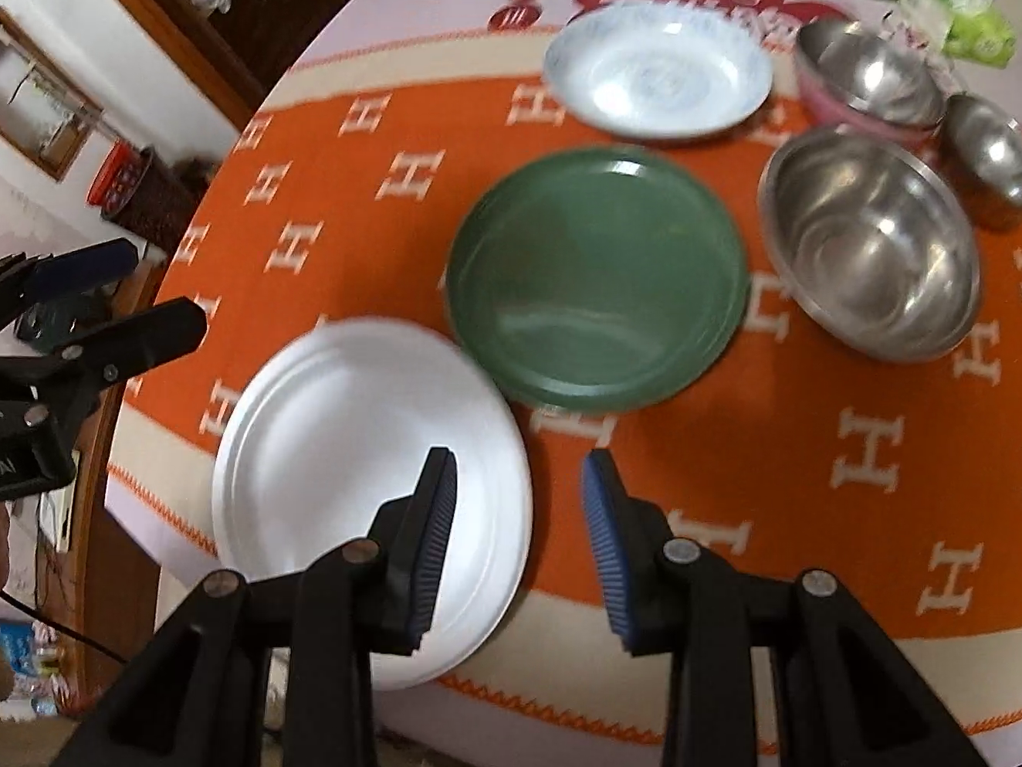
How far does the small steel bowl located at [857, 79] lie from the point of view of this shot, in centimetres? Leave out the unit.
24.5
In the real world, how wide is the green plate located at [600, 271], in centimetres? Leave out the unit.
17.7
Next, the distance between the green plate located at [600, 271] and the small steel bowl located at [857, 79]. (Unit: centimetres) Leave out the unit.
25.7
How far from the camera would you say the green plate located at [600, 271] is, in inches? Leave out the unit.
11.0
